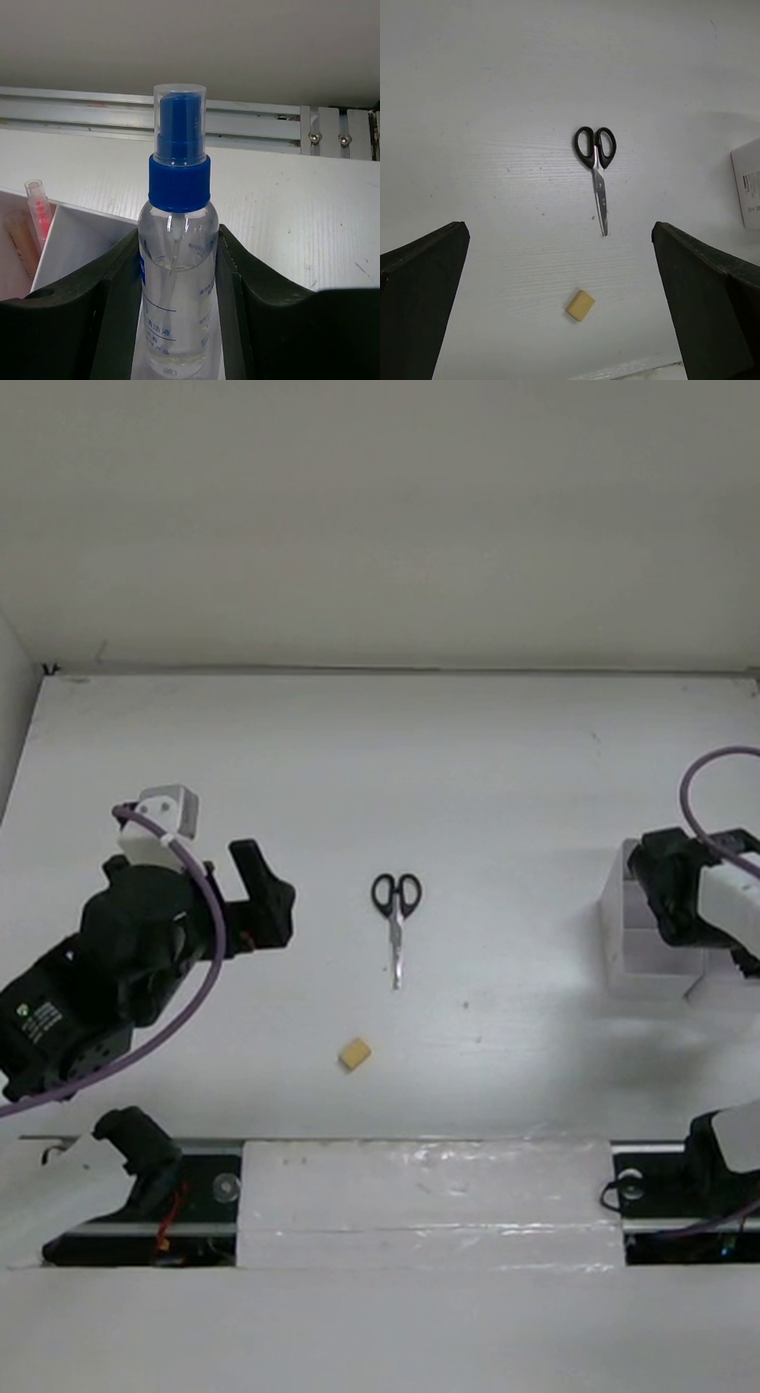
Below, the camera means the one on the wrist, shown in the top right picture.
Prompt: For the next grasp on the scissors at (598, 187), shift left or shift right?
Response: right

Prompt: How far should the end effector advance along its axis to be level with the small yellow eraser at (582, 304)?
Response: 0.055 meters

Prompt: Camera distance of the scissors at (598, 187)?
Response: 0.438 meters

